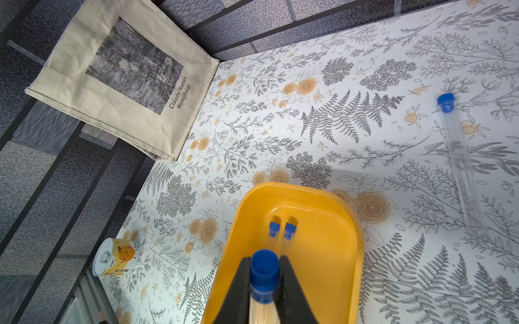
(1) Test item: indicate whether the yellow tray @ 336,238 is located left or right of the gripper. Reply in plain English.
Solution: The answer is right.
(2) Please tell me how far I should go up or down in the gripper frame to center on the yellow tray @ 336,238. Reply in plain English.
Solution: Go 4.0 inches down.
